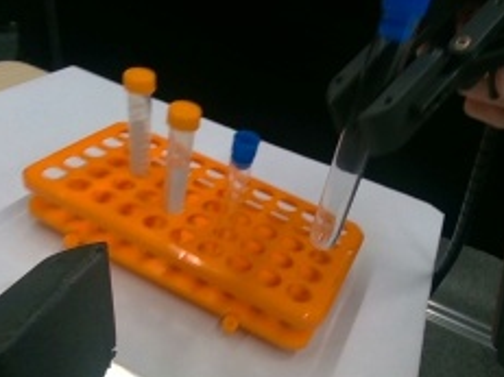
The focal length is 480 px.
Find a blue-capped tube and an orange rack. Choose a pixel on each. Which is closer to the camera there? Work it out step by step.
Blue-capped tube: pixel (241, 164), depth ~ 28.8 cm
Orange rack: pixel (236, 258), depth ~ 32.5 cm
Compare the depths: 28.8 < 32.5
Closer: blue-capped tube
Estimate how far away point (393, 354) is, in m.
0.353
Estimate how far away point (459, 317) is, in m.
1.374
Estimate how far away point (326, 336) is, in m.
0.351
